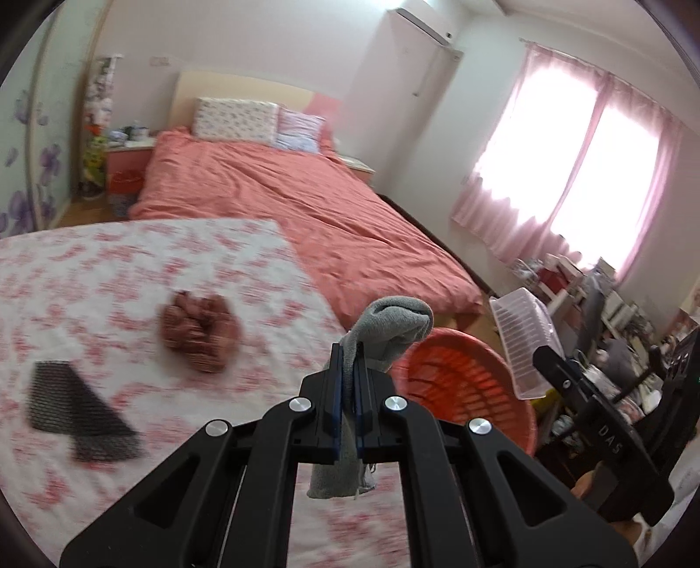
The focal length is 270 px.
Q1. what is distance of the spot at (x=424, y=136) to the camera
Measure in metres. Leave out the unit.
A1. 2.73

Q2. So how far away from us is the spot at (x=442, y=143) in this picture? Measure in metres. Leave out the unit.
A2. 2.57

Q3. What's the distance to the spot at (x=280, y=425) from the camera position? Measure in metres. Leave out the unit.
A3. 0.06

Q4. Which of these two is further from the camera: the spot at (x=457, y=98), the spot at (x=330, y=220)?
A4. spot at (x=457, y=98)

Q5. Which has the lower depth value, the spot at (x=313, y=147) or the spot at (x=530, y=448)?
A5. spot at (x=530, y=448)

